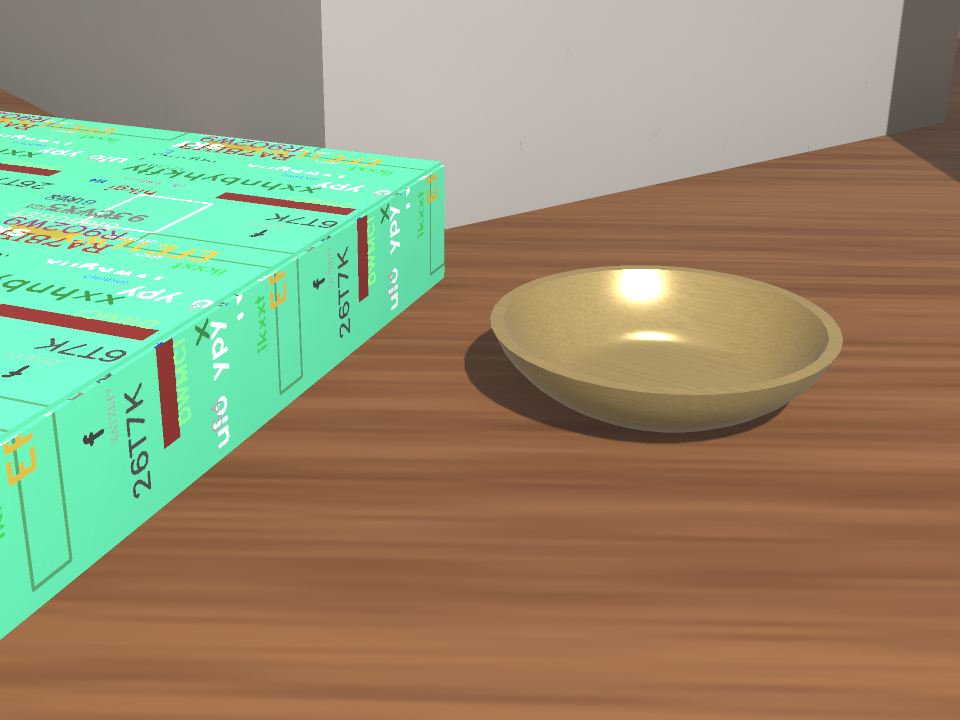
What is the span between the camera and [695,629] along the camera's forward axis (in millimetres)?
228

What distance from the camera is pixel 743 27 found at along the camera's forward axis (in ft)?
1.571

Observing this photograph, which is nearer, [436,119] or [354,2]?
[354,2]

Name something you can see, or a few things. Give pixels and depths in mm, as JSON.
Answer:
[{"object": "bowl", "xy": [665, 344], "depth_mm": 331}]

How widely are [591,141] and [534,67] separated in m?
0.037

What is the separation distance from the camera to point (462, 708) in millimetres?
207

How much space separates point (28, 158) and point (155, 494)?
0.149 m

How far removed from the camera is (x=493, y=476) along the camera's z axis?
276 mm

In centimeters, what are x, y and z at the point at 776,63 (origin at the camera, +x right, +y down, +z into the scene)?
(10.8, -10.8, 49.5)

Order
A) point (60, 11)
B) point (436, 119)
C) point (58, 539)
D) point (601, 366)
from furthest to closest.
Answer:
point (60, 11) → point (436, 119) → point (601, 366) → point (58, 539)

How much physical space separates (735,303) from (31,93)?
364 millimetres

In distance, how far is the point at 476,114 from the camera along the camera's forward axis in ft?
1.376

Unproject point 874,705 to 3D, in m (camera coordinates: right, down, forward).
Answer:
(0.061, 0.053, 0.210)

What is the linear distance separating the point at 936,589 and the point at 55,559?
0.153 meters

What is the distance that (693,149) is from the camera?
483 mm

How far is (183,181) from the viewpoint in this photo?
0.351 metres

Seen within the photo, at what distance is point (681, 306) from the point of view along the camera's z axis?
1.104ft

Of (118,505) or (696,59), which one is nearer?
(118,505)
